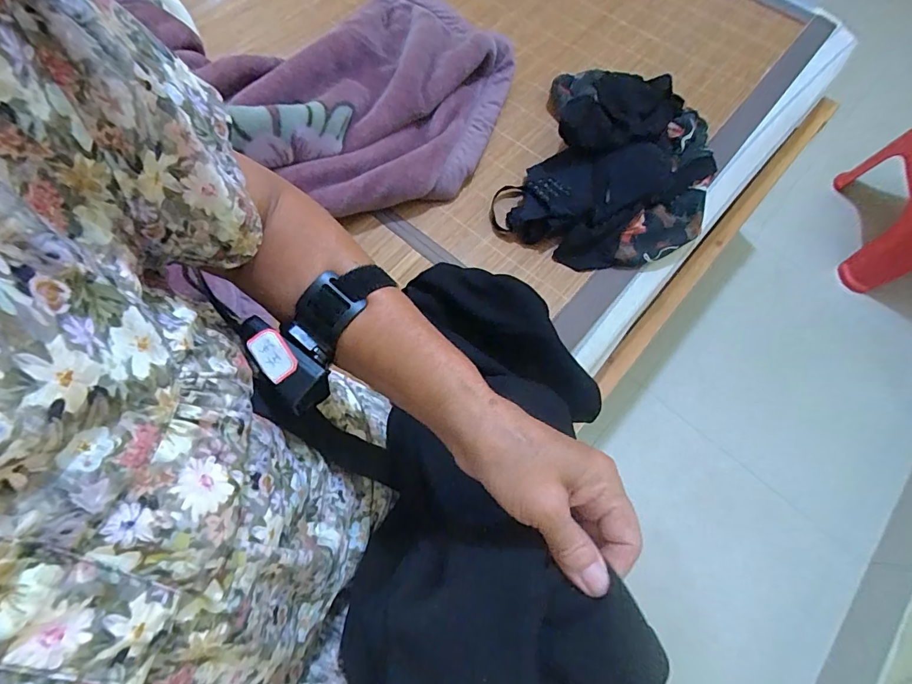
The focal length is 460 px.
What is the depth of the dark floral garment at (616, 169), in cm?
66.9
